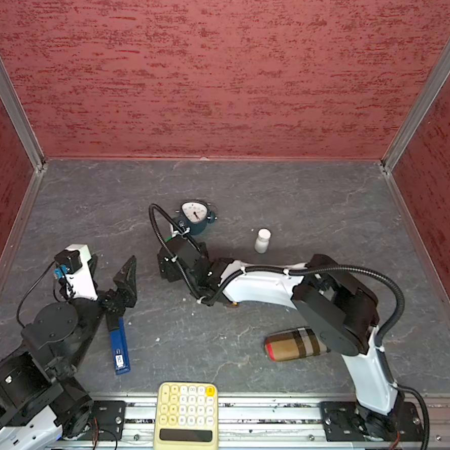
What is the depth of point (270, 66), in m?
0.987
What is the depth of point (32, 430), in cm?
61.5
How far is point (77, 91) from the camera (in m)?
1.070
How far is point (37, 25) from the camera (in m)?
0.918
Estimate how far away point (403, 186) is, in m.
1.213
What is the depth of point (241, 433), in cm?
74.9
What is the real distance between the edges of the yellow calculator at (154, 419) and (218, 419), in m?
0.129
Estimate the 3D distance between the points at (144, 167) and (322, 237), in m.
0.602
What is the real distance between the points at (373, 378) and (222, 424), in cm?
35.0
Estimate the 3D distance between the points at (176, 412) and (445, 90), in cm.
105.6
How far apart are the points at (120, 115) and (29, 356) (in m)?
0.760
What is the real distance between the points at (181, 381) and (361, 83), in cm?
91.2
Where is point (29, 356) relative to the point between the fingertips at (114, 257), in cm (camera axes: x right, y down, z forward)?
-9.4, 12.3, -14.8
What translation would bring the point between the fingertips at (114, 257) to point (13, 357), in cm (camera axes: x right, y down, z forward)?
-11.4, 12.2, -15.4
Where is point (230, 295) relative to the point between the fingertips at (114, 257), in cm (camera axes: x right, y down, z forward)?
21.8, 6.7, -2.1
